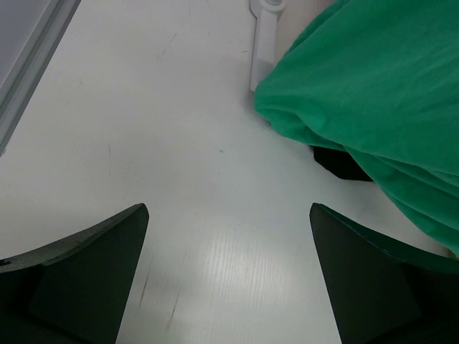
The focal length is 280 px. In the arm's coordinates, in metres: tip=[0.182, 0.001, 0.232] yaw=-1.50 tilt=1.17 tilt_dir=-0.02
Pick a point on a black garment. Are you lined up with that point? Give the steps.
Black garment: pixel (337, 161)
Spot straight below the gripper: (192, 236)
Error right in the picture ≈ 0.217 m
Error up in the picture ≈ 0.115 m
Picture right, in the arm's axes = (cos(yaw), sin(yaw)) = (cos(-1.50), sin(-1.50)) = (0.071, -0.997)
Picture up, in the arm's axes = (-sin(yaw), cos(yaw)) = (0.997, 0.071)
Move = error right × picture right + error up × picture up = 0.217 × (0.071, -0.997) + 0.115 × (0.997, 0.071) = (0.130, -0.208) m
Goal = tip + move = (0.182, 0.001) + (0.130, -0.208) = (0.312, -0.207) m
Distance to move = √(0.130² + (-0.208)²) = 0.245 m
Lined up (within 0.02 m)? 0.245 ≥ 0.02, so no
